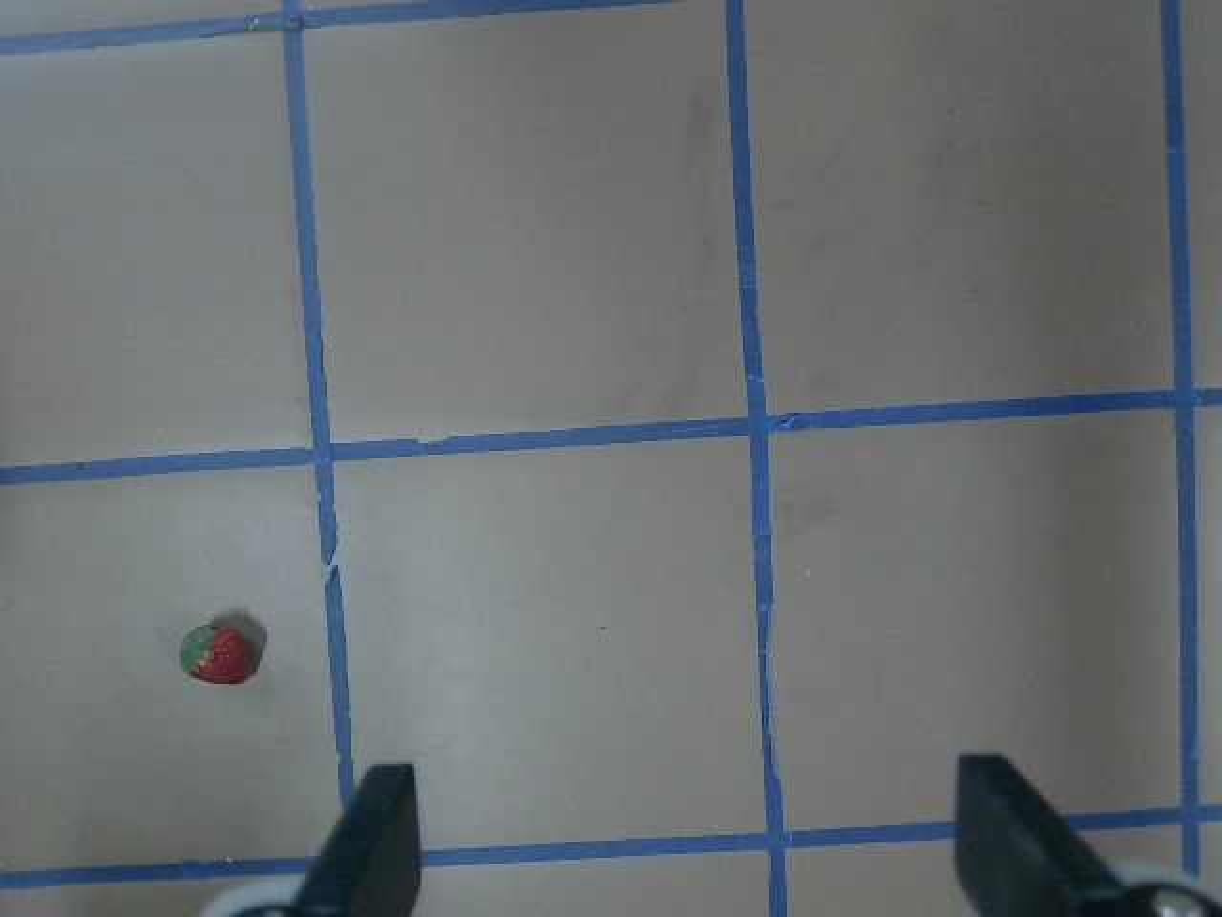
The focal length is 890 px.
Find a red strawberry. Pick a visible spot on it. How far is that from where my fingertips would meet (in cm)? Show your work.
Where the fingertips would meet: at (680, 780), depth ≈ 16.0 cm
Red strawberry: at (218, 658), depth ≈ 47.5 cm
Forward = object depth − fingertip depth = 47.5 − 16.0 = 31.5 cm
Right of the fingertips ≈ -22.4 cm
Down from the fingertips ≈ 4.8 cm
Straight-line distance = √(forward² + right² + down²) = √(31.5² + (-22.4)² + 4.8²) = 38.9 cm
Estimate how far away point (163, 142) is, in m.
0.485
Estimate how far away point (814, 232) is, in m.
0.483
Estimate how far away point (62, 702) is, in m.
0.503
